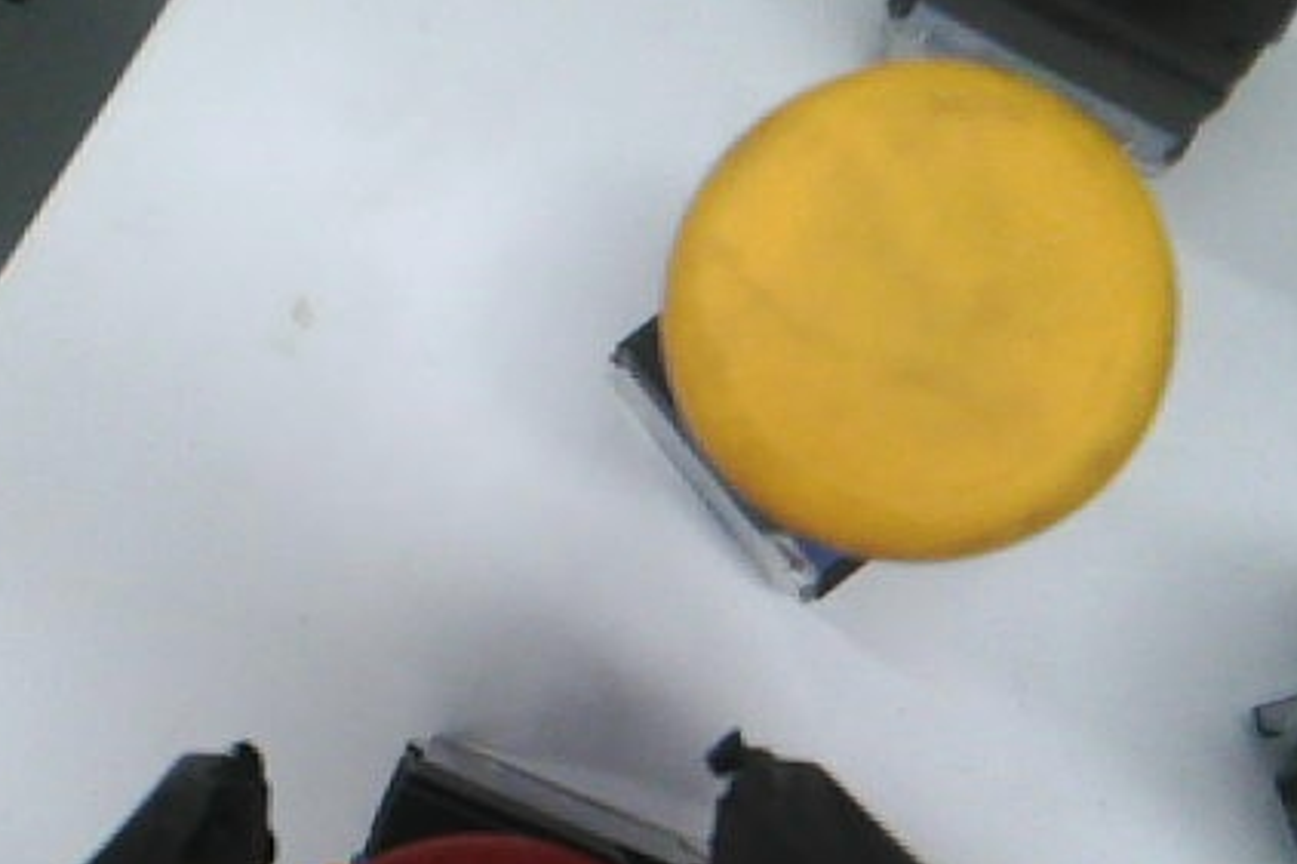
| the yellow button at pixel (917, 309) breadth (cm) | 3.7 |
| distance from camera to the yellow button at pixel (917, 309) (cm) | 11.2 |
